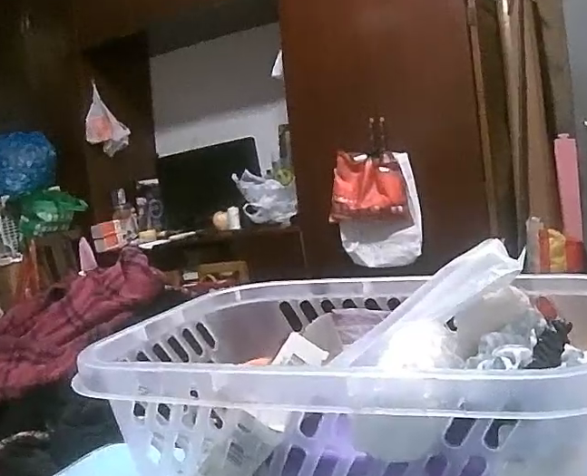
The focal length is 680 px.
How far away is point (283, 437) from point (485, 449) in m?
0.092

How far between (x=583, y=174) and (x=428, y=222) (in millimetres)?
652

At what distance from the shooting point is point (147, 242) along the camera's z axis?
316.7 centimetres

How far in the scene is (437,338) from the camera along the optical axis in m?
0.306

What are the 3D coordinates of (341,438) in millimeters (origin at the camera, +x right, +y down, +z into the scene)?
(19, 85, 281)

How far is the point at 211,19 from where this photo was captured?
2.998 metres

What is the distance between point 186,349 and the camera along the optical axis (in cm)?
43.4

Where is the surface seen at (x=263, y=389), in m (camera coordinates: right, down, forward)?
(-0.013, 0.062, 0.277)

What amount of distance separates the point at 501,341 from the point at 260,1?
273.8 cm

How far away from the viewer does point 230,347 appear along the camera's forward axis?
47.1 centimetres

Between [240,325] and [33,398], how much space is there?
963mm

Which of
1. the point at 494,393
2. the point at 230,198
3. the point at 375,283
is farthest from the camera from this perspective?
the point at 230,198

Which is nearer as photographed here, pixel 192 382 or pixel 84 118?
pixel 192 382

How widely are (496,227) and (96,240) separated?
6.194ft

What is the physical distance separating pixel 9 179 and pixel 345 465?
3.132 m

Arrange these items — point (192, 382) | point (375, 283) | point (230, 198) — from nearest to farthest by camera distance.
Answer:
point (192, 382) < point (375, 283) < point (230, 198)

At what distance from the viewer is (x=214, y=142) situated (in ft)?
11.145

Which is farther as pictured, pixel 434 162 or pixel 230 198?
pixel 230 198

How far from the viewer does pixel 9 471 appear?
1028mm

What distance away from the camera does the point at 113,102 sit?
132.01 inches

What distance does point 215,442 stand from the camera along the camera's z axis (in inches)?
12.41

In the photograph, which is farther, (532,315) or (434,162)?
(434,162)

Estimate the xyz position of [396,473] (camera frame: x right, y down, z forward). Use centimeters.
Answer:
(4.2, 10.0, 27.3)
